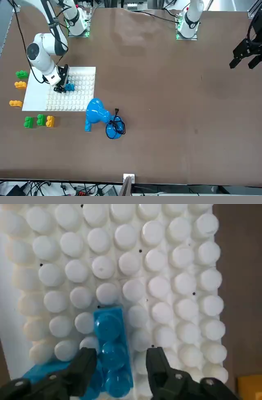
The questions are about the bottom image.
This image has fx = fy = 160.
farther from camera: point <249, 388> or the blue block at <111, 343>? Point <249, 388>
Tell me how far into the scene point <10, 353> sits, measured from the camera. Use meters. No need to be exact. 0.22 meters
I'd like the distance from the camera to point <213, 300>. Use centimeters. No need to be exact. 19 centimeters
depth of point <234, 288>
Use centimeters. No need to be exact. 23 centimeters
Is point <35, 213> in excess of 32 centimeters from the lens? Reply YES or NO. NO
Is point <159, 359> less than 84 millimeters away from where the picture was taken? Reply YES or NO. NO
